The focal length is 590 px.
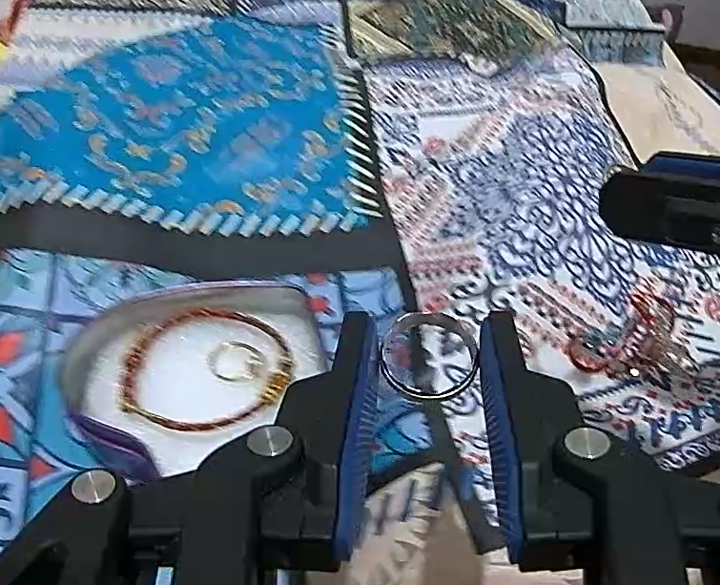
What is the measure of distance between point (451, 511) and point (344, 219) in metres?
0.175

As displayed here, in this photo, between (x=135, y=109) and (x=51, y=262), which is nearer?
(x=51, y=262)

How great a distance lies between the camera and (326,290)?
0.272 m

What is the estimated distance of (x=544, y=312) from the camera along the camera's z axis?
0.230m

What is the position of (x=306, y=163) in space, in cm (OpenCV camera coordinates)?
(-3.0, -7.0, 31.8)

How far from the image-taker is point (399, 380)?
217mm

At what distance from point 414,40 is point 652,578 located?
1.562 feet

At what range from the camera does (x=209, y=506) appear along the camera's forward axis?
0.242 ft

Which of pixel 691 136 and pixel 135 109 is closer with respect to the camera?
pixel 135 109

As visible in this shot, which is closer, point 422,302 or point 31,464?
point 31,464

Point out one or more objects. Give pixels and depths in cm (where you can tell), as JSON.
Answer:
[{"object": "purple heart-shaped box", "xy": [202, 371], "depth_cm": 21.0}, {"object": "silver ring", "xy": [428, 354]}]

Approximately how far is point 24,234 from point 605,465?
260mm

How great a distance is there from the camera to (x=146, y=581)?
0.245 feet

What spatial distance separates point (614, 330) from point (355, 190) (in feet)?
0.518

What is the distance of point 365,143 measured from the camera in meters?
0.335

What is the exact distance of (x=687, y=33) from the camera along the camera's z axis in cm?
183.5

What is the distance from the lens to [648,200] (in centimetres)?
13.5

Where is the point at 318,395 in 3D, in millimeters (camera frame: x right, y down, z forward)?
(-7, 18, 101)
